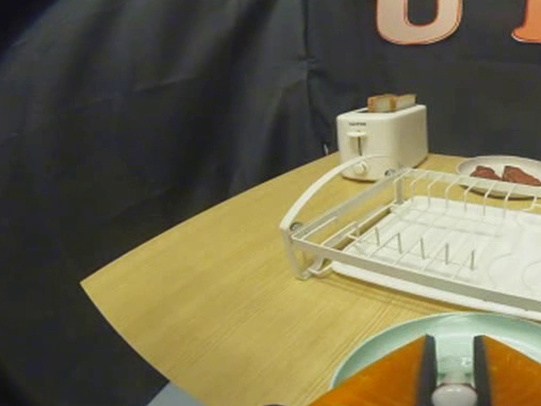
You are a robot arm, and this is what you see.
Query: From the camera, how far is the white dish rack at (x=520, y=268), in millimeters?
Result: Around 306 millimeters.
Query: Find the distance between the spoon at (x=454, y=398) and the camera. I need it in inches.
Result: Around 3.1 inches.
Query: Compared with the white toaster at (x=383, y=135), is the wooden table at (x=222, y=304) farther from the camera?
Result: No.
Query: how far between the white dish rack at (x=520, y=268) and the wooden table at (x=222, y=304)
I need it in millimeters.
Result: Around 345 millimeters.
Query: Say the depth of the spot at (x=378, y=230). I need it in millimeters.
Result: Around 450 millimeters.
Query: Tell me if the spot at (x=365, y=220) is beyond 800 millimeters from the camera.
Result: No.
